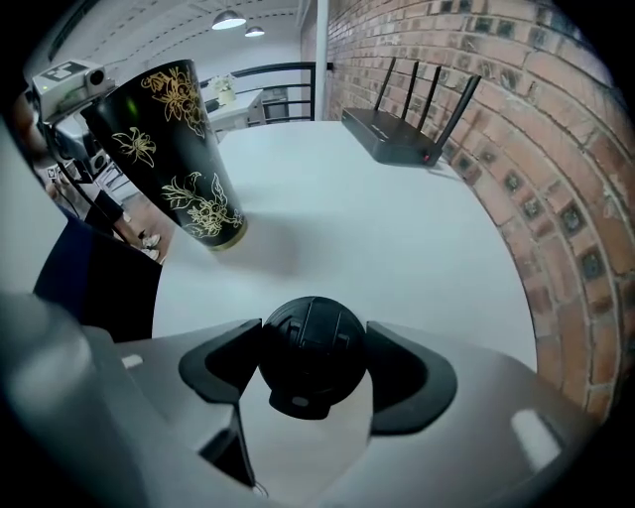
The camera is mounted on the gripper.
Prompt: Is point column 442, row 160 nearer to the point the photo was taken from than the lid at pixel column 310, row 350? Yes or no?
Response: no

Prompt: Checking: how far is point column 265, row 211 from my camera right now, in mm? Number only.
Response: 196

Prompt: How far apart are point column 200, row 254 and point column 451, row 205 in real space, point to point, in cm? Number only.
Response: 41.2

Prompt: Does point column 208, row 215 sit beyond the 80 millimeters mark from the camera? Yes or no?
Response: yes

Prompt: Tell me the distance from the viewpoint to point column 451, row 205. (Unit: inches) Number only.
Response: 8.5

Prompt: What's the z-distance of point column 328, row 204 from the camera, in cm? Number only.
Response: 20.3

